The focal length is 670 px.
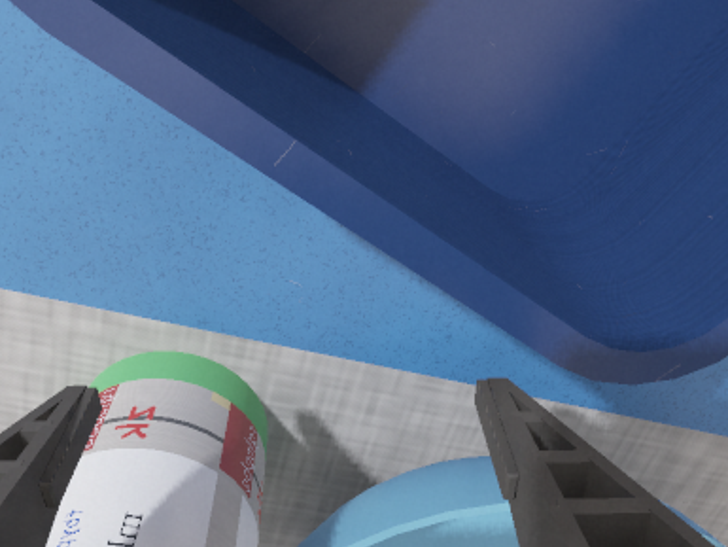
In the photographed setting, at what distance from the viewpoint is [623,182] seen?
6.77 inches

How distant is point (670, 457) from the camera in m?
0.246

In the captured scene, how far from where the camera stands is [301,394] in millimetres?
223

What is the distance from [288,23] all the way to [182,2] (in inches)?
1.74

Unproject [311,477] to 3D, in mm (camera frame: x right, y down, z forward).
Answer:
(-19, 75, 241)

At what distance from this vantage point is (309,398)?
8.82 inches

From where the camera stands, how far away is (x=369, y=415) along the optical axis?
229 mm

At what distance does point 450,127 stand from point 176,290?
9.4cm

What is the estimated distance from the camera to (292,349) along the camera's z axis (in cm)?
21.5

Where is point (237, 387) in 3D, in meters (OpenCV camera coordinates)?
(-0.041, 0.037, 0.213)

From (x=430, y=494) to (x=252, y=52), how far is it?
12.1cm

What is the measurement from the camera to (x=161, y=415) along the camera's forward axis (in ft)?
0.605

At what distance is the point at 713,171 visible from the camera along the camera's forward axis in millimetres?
147

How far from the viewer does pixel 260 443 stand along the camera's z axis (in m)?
0.209

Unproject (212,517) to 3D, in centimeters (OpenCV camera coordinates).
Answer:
(-3.8, 6.1, 16.4)
